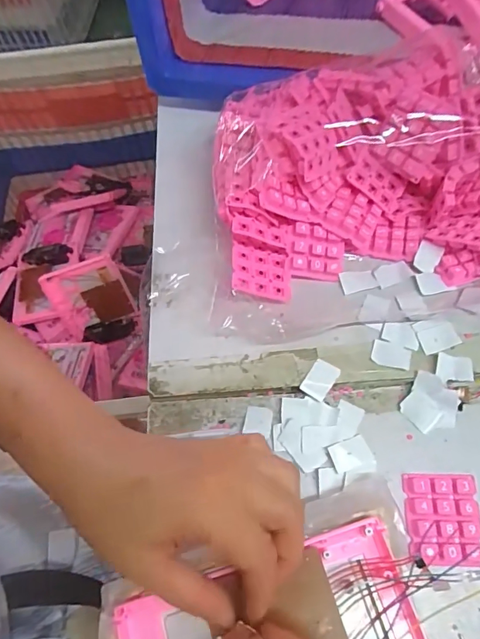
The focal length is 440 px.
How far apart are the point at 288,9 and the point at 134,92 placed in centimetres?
62.4

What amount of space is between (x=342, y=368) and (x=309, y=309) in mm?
58

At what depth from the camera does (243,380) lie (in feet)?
1.10

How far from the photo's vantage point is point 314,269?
370mm

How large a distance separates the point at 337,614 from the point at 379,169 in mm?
336

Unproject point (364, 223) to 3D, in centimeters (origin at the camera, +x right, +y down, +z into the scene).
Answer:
(10.6, -7.9, 37.3)

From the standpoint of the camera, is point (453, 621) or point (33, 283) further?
point (33, 283)

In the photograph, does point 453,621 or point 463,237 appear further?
point 463,237

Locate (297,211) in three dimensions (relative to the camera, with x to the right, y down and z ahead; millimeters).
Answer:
(47, -85, 361)

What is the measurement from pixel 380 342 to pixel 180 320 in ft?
0.54

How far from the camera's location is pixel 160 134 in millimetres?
495

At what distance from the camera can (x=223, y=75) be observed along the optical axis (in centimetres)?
46.0

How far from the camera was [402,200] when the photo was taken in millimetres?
387

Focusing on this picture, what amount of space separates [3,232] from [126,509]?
1018 millimetres

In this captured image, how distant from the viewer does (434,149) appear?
356 mm

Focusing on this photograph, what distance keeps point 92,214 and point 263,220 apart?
0.75m

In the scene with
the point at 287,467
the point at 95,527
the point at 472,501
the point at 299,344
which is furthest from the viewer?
the point at 299,344

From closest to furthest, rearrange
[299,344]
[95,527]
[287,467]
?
[95,527] → [287,467] → [299,344]

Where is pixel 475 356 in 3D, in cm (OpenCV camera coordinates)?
(18.1, 3.0, 32.9)

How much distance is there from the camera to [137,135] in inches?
45.74

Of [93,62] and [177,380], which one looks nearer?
[177,380]

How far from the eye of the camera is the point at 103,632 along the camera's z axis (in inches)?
9.51

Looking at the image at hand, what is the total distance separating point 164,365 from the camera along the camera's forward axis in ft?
1.13
